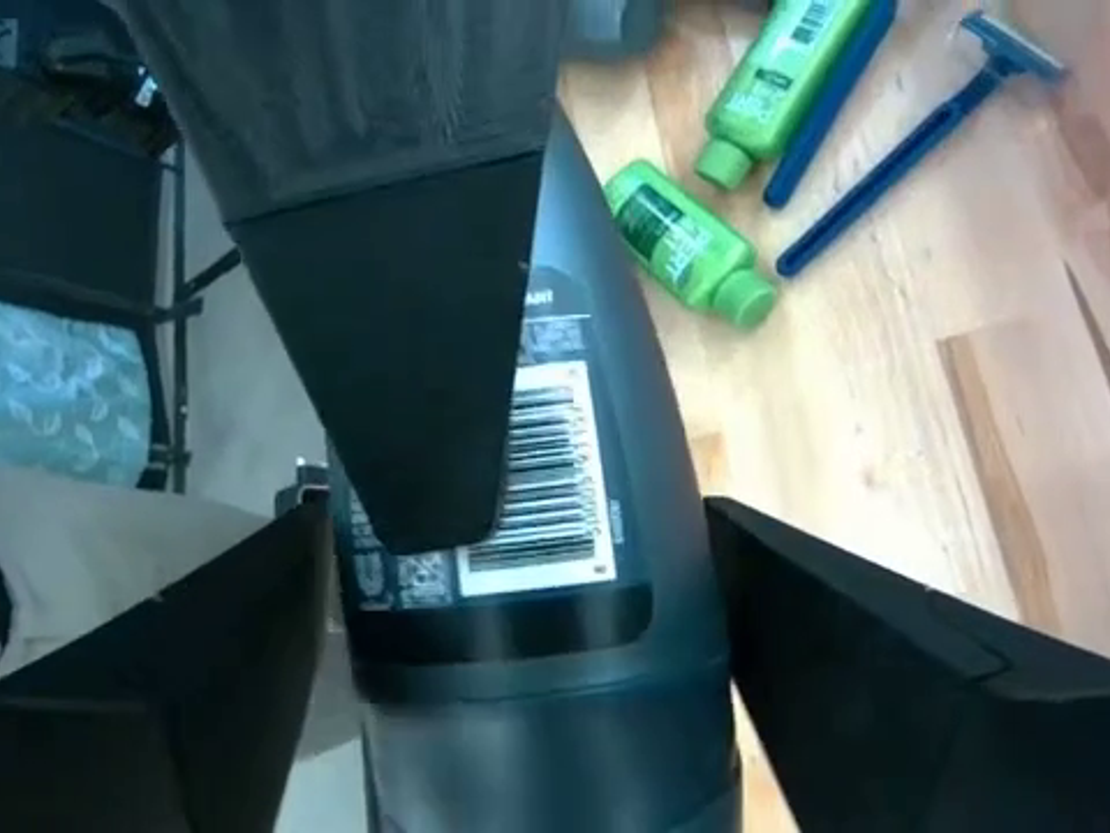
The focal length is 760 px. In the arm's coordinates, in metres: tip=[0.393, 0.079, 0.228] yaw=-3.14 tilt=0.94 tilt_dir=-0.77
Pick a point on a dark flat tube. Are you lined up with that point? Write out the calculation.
Dark flat tube: pixel (530, 577)
Going straight down, the gripper lands at: (531, 541)
Error right in the picture ~ 0.015 m
Error up in the picture ~ -0.006 m
Picture right, in the arm's axes = (cos(yaw), sin(yaw)) = (cos(-3.14), sin(-3.14)) = (-1.000, -0.002)
Picture up, in the arm's axes = (-sin(yaw), cos(yaw)) = (0.002, -1.000)
Move = error right * picture right + error up * picture up = 0.015 * (-1.000, -0.002) + (-0.006) * (0.002, -1.000) = (-0.015, 0.006) m
Target = tip + move = (0.393, 0.079) + (-0.015, 0.006) = (0.378, 0.085) m
Length of the move = sqrt((-0.015)**2 + 0.006**2) = 0.016 m
Lined up (within 0.02 m)? 0.016 < 0.02, so yes
